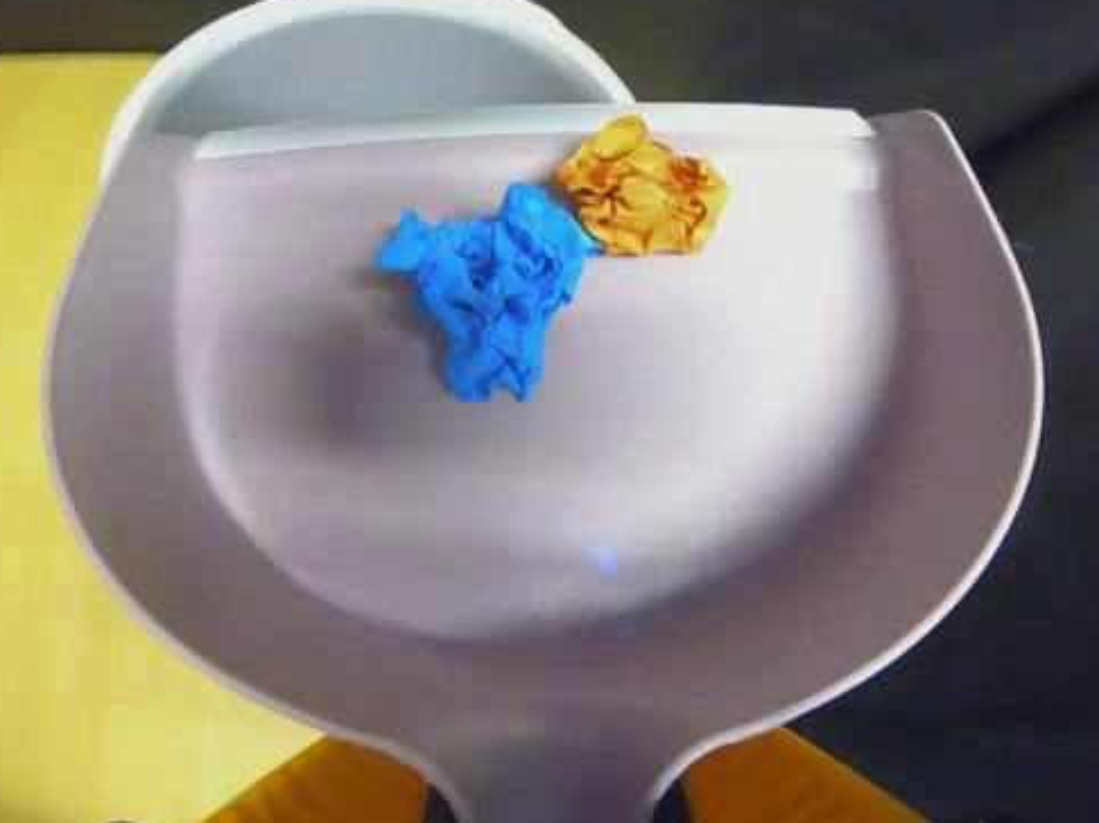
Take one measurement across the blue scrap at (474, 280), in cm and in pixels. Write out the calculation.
Real size ~ 4.3 cm
Edges: (390, 240), (551, 318)
Apparent size = sqrt((551 - 390)**2 + (318 - 240)**2) = 179 px
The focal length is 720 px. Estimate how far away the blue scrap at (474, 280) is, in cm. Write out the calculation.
Depth = focal length * real size / apparent size = 720 * 4.3 / 179 = 17.3 cm
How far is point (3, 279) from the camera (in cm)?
25.1
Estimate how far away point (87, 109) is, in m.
0.293
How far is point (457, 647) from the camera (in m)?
0.142
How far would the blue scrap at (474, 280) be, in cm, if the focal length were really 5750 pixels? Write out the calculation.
Depth = focal length * real size / apparent size = 5750 * 4.3 / 179 = 138.1 cm
